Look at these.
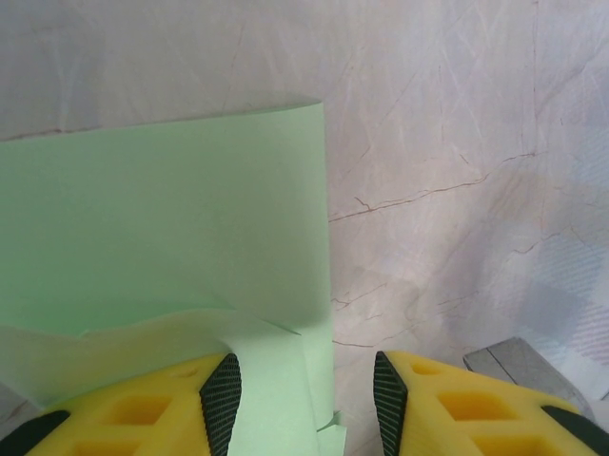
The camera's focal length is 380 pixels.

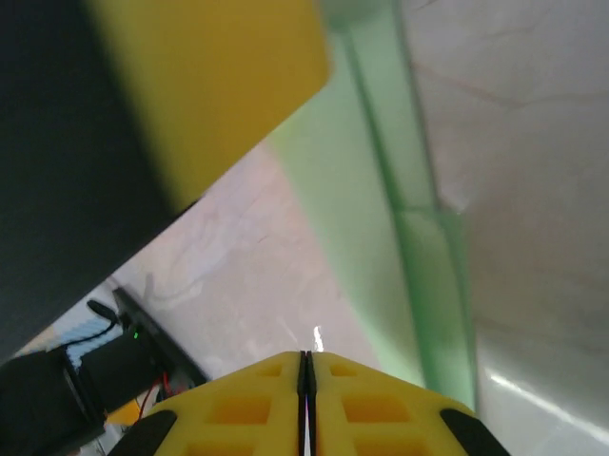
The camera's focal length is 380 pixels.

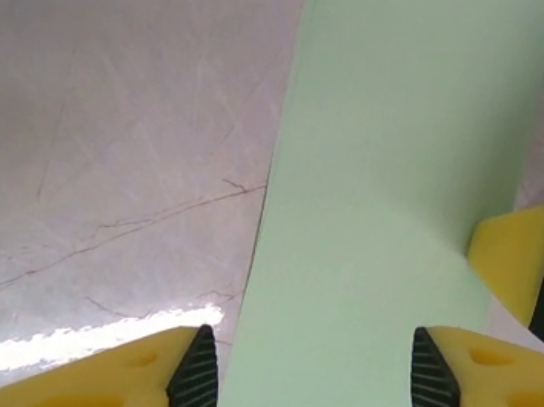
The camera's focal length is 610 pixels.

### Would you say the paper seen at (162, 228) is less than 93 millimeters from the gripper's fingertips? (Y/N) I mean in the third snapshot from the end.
Y

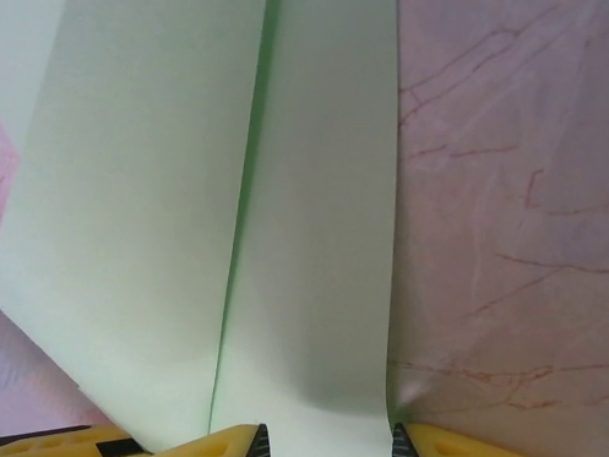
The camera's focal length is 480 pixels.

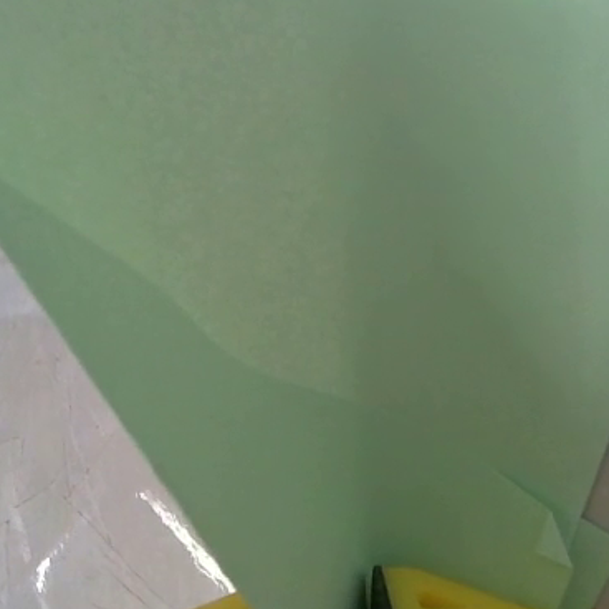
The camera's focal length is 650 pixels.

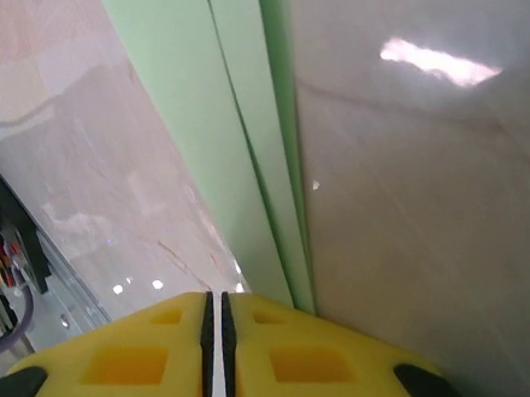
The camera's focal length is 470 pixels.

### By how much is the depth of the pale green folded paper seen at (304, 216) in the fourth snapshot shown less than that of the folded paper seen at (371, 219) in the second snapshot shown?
22 millimeters

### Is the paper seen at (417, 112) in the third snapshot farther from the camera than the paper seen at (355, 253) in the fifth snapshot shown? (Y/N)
Y

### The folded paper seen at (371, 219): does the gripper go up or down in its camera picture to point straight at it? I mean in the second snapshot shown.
up

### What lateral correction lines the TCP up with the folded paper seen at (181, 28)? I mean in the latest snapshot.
left: 6 millimeters

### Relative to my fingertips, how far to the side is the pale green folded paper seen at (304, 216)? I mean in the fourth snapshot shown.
left: 5 millimeters

